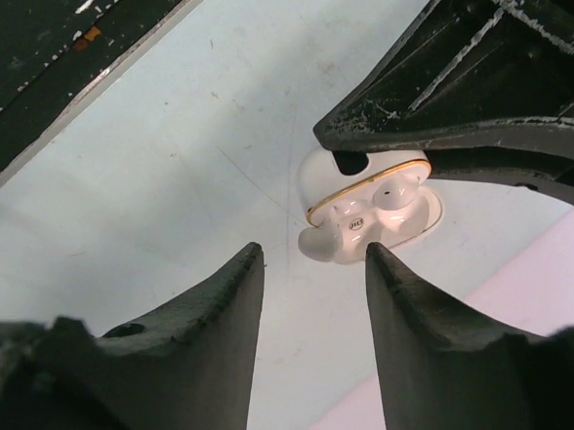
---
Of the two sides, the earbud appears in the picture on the right.
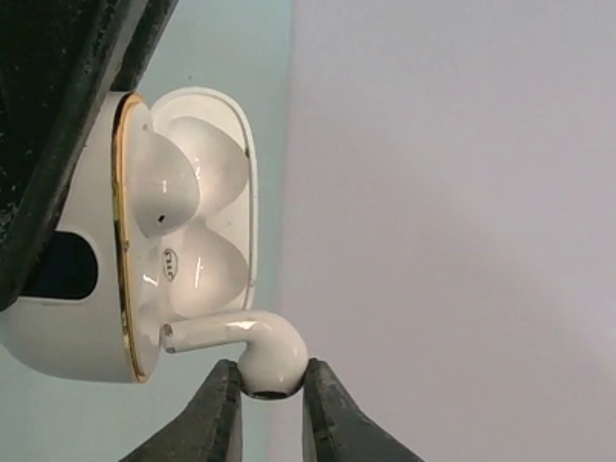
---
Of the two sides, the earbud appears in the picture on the left.
